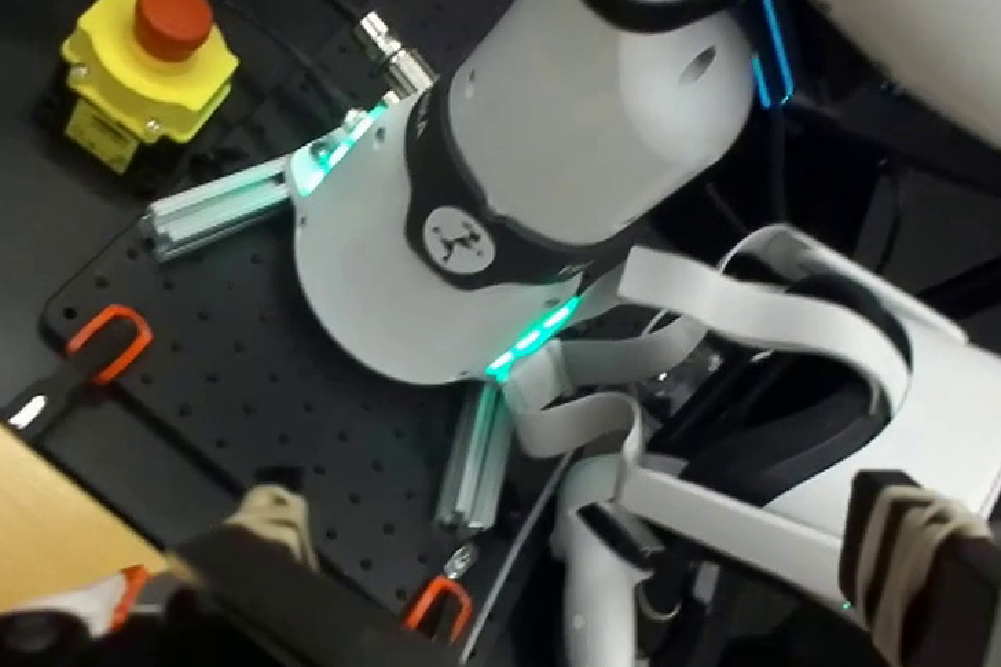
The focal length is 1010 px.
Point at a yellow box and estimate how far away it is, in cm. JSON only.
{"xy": [146, 81], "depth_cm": 50.6}
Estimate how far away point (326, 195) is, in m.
0.519
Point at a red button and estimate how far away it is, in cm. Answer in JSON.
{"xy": [175, 18], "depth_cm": 50.0}
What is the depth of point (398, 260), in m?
0.488
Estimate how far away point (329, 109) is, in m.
0.602
